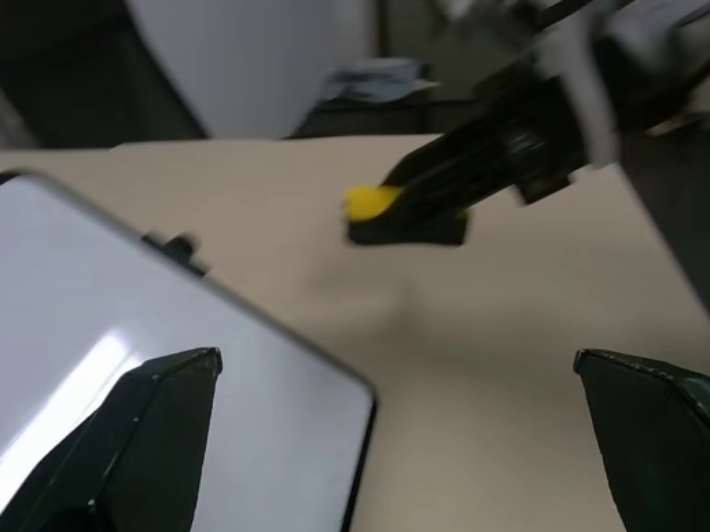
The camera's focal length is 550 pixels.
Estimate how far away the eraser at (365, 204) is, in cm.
30.6
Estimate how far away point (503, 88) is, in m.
0.253
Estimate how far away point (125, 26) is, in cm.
85.1
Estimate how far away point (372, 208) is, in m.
0.294
